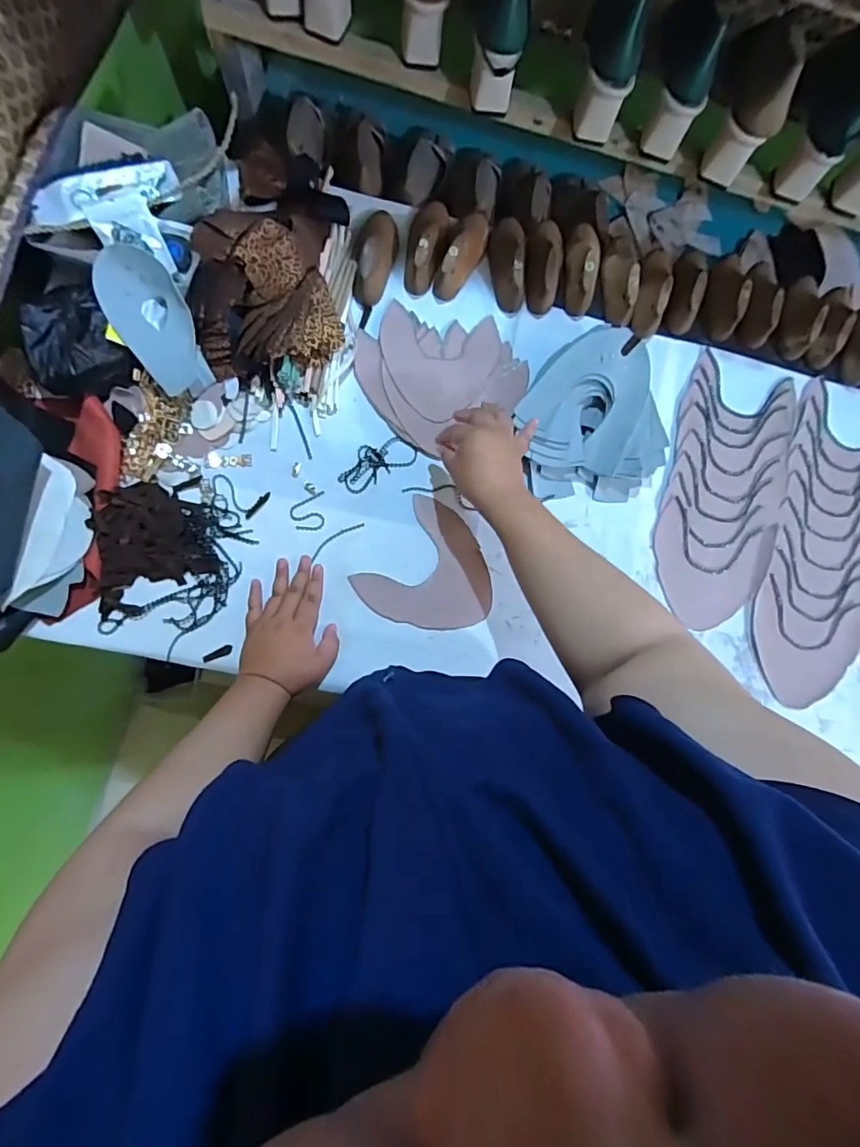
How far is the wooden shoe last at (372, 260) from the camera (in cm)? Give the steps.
Edges: (375, 211), (374, 307)
Real size ≈ 13.0 cm
Size in the image = sqrt((375 - 374)^2 + (307 - 211)^2) = 96 px
Focal length ≈ 500 px
Distance = focal length * real size / size in the image = 500 * 13.0 / 96 = 67.7 cm
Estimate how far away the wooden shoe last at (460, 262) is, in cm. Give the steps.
Edges: (481, 213), (443, 302)
Real size ≈ 13.5 cm
Size in the image = sqrt((481 - 443)^2 + (302 - 213)^2) = 97 px
Distance = focal length * real size / size in the image = 500 * 13.5 / 97 = 69.6 cm
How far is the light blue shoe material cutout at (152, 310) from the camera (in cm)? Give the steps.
Edges: (109, 245), (191, 389)
Real size ≈ 19.6 cm
Size in the image = sqrt((191 - 109)^2 + (389 - 245)^2) = 166 px
Distance = focal length * real size / size in the image = 500 * 19.6 / 166 = 59.0 cm
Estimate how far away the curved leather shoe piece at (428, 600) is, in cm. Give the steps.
Edges: (349, 578), (492, 602)
Real size ≈ 19.1 cm
Size in the image = sqrt((492 - 349)^2 + (602 - 578)^2) = 145 px
Distance = focal length * real size / size in the image = 500 * 19.1 / 145 = 65.9 cm
